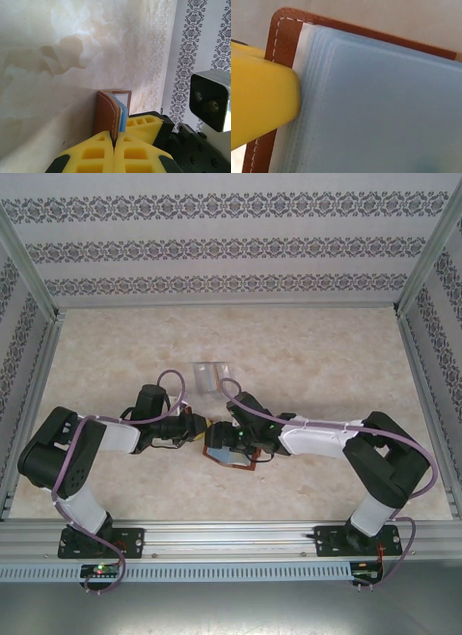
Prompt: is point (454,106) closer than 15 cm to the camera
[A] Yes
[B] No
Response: A

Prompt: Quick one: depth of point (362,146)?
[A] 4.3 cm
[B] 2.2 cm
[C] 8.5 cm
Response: C

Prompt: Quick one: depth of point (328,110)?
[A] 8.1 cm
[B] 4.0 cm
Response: A

